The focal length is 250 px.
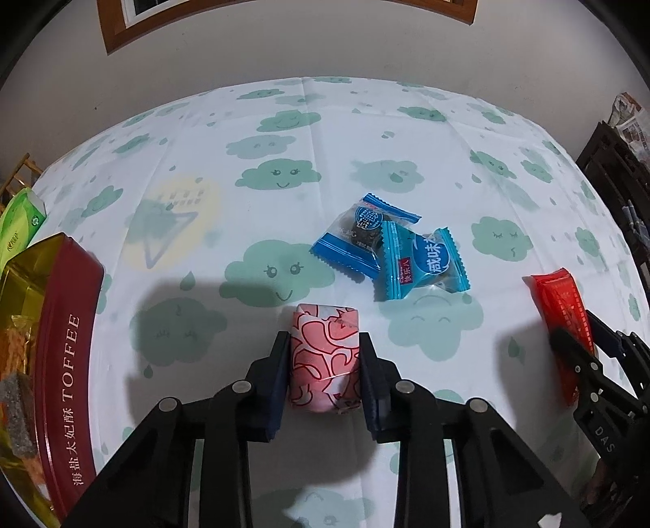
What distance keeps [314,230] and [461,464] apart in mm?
149

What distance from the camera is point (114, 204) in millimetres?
181

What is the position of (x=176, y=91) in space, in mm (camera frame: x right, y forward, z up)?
(-500, 562, 623)

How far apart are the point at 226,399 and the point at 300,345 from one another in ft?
0.14

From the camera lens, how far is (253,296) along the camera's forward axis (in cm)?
14.0

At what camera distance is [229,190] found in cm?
18.1

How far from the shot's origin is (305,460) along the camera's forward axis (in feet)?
0.32

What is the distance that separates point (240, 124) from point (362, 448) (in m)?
0.31

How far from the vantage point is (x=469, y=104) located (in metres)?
0.31

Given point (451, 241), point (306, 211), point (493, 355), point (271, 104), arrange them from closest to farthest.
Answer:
point (493, 355)
point (451, 241)
point (306, 211)
point (271, 104)

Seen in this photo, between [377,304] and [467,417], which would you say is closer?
[467,417]

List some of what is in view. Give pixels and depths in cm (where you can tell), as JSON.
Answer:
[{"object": "toffee tin", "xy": [67, 366]}, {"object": "pink snack", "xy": [325, 360], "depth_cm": 10.0}, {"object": "tabletop", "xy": [284, 134], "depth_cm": 22.1}]

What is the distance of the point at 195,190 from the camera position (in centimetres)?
18.3

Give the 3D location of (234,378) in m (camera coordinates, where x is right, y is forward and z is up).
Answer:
(-0.047, 0.117, -0.053)

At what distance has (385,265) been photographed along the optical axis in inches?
5.17

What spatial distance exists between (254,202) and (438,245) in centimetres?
12.9

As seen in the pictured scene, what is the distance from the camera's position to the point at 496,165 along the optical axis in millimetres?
217

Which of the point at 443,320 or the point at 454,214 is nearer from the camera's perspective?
the point at 443,320
